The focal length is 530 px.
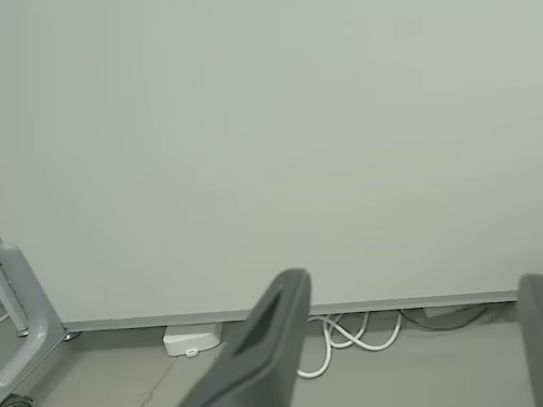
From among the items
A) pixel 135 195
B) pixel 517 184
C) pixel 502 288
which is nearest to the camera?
pixel 517 184

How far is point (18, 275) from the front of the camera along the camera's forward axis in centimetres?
99.2

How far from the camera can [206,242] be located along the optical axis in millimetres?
877

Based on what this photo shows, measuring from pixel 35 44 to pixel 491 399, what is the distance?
30.63 inches

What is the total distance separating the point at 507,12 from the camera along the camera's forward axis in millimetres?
610

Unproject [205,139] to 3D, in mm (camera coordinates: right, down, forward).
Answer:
(-87, -87, 799)

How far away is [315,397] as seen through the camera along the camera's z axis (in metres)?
0.785

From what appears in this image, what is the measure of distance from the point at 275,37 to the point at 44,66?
31.9cm

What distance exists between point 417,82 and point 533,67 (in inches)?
5.87

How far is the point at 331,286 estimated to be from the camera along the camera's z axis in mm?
850

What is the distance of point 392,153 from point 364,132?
0.048m

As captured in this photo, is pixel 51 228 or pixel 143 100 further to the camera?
pixel 51 228

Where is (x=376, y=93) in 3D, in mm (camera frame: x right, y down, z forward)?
(135, -145, 698)

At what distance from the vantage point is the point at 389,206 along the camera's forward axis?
0.763 m

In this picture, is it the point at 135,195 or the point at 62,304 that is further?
the point at 62,304

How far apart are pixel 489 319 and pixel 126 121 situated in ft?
2.072

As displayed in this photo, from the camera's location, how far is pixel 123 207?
888mm

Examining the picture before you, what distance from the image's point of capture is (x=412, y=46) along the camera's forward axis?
660mm

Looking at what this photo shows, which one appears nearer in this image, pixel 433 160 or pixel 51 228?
pixel 433 160

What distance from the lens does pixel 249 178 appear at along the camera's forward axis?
80.6 centimetres

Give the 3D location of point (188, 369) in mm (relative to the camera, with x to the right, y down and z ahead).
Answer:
(-139, 282, 936)

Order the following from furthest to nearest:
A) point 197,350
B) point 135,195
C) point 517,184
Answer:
point 197,350 > point 135,195 > point 517,184

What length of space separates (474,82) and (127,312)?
0.689m
